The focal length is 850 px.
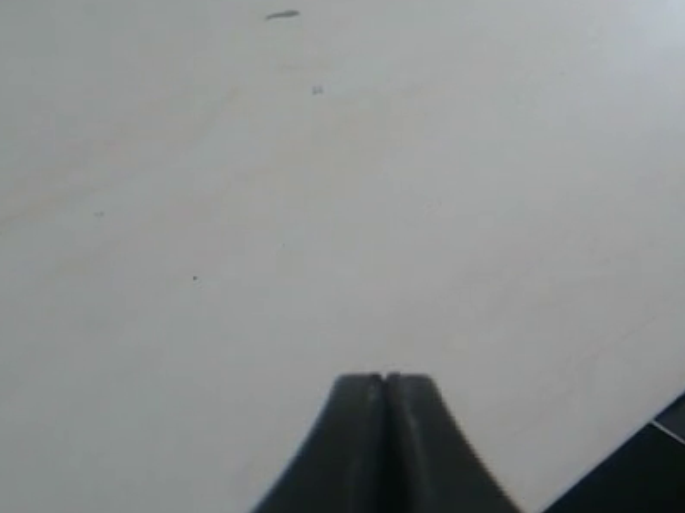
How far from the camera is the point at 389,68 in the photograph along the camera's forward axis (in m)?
0.34

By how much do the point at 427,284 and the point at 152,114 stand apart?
0.12 metres

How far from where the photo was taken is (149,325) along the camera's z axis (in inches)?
11.91

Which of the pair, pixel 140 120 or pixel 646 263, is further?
pixel 646 263

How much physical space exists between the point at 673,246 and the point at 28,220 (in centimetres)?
25.9

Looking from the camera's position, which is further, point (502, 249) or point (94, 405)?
point (502, 249)

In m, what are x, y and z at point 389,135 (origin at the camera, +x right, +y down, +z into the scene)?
(0.019, -0.048, 0.335)

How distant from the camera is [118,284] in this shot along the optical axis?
30.2cm

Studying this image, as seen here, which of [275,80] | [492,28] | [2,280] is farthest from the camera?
[492,28]

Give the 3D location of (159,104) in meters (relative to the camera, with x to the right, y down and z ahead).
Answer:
(-0.067, -0.056, 0.312)

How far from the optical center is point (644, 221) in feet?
1.18

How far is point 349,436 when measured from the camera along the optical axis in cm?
9.7

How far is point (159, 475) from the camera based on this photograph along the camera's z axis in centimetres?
29.8

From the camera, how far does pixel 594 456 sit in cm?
34.0

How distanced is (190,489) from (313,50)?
0.17 m

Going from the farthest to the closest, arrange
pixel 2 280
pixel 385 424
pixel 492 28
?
pixel 492 28
pixel 2 280
pixel 385 424

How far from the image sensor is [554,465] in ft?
1.10

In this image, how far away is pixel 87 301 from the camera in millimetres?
298

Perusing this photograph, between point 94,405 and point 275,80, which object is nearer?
point 94,405

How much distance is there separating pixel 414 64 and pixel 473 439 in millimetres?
150

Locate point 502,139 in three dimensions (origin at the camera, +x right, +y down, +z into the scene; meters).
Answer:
(0.067, -0.049, 0.348)

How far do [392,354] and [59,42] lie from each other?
0.17m

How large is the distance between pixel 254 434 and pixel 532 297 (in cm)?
12.2
